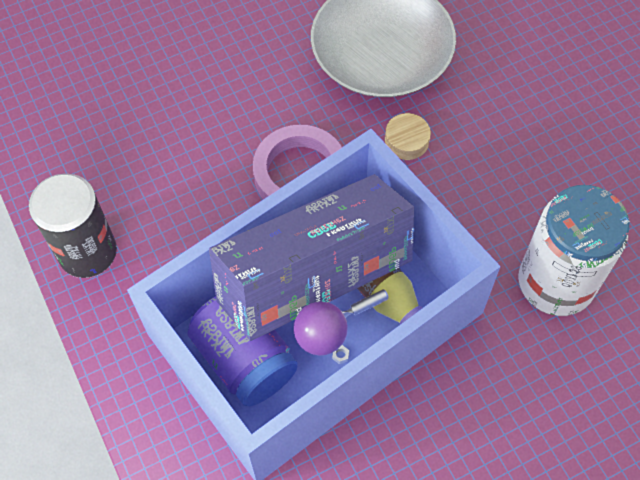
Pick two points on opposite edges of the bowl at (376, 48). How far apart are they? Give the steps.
Actual span ≈ 16.9 cm
Endpoints: (313, 48), (454, 48)
Span in the image = 454 − 313 = 141 px
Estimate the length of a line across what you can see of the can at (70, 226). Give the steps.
Actual span ≈ 6.2 cm
Endpoints: (46, 239), (102, 211)
Span in the image = √((102 − 46)² + (239 − 211)²) = 63 px
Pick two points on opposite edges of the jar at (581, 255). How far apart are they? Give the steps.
Actual span ≈ 8.4 cm
Endpoints: (537, 227), (609, 272)
Span in the image = √((609 − 537)² + (272 − 227)²) = 85 px
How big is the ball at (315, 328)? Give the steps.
Actual span ≈ 5.0 cm
Endpoints: (294, 328), (347, 328)
Span in the image = 347 − 294 = 53 px
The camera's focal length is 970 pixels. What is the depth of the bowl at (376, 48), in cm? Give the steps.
Depth = focal length × actual span ÷ span in the image = 970 × 16.9 ÷ 141 = 116.3 cm
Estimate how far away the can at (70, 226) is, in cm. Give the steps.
Depth = focal length × actual span ÷ span in the image = 970 × 6.2 ÷ 63 = 95.5 cm
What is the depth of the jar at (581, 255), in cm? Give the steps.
Depth = focal length × actual span ÷ span in the image = 970 × 8.4 ÷ 85 = 95.9 cm
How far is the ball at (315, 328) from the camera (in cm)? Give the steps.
Depth = focal length × actual span ÷ span in the image = 970 × 5.0 ÷ 53 = 91.5 cm
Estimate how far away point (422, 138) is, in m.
1.123
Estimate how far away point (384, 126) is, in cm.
115.4
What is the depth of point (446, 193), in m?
1.113
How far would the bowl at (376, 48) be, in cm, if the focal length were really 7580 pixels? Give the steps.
Depth = focal length × actual span ÷ span in the image = 7580 × 16.9 ÷ 141 = 908.5 cm
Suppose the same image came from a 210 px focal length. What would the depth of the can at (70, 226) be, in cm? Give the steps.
Depth = focal length × actual span ÷ span in the image = 210 × 6.2 ÷ 63 = 20.7 cm
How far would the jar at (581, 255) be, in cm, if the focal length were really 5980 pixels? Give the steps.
Depth = focal length × actual span ÷ span in the image = 5980 × 8.4 ÷ 85 = 591.0 cm
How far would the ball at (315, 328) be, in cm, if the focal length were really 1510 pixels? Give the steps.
Depth = focal length × actual span ÷ span in the image = 1510 × 5.0 ÷ 53 = 142.5 cm
